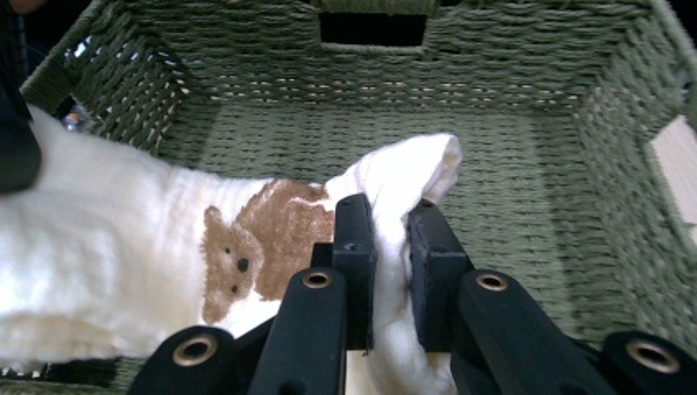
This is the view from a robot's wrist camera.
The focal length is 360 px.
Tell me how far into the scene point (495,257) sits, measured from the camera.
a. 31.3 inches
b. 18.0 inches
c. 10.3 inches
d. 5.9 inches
c.

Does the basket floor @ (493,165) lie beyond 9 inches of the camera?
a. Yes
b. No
a.

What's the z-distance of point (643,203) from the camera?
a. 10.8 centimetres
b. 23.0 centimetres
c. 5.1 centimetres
b.

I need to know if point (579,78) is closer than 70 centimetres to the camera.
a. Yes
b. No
a.

